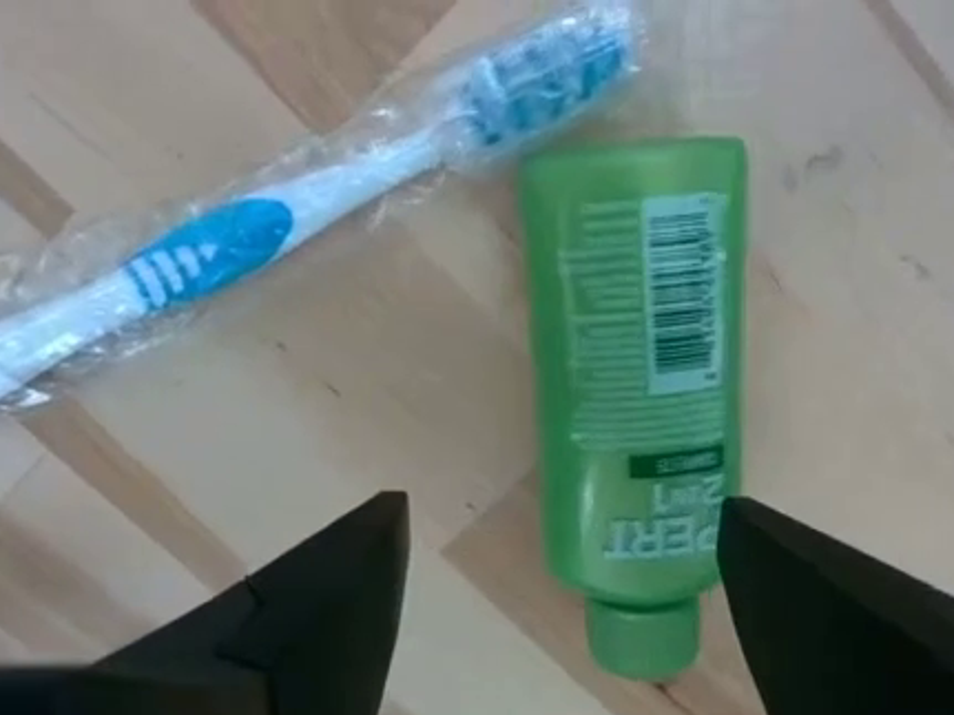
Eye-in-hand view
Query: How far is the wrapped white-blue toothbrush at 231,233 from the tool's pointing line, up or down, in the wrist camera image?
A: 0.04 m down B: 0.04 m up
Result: B
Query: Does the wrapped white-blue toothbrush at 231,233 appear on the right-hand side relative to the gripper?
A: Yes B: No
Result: B
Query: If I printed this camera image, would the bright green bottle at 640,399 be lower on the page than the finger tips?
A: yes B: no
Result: B
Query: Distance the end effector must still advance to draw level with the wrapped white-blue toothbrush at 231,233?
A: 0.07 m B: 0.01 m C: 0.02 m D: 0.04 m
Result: D
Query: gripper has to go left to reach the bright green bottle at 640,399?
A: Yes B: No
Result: B
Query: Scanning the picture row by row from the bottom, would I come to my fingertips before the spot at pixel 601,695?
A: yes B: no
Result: B
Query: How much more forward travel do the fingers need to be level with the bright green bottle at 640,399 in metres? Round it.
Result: 0.02 m.
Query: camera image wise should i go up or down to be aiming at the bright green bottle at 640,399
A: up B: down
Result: A
